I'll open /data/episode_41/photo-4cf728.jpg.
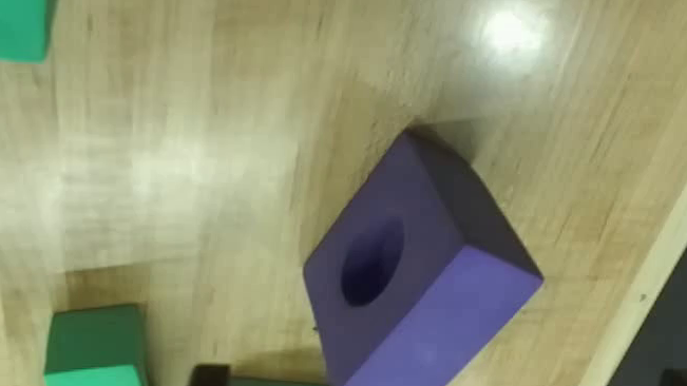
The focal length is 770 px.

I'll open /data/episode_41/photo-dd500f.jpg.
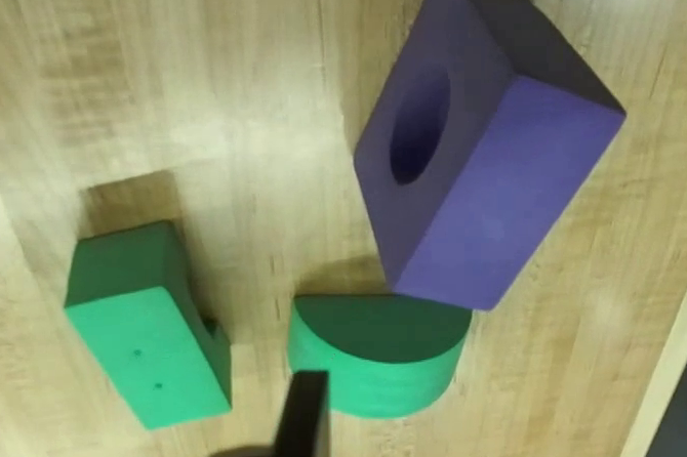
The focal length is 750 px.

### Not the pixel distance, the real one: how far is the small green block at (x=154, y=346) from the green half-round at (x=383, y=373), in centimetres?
Approximately 8.9 centimeters

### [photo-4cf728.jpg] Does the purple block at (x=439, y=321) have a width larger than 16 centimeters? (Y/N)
N

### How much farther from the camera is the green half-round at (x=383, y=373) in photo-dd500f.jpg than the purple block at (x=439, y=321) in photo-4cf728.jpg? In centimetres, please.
4.1 centimeters

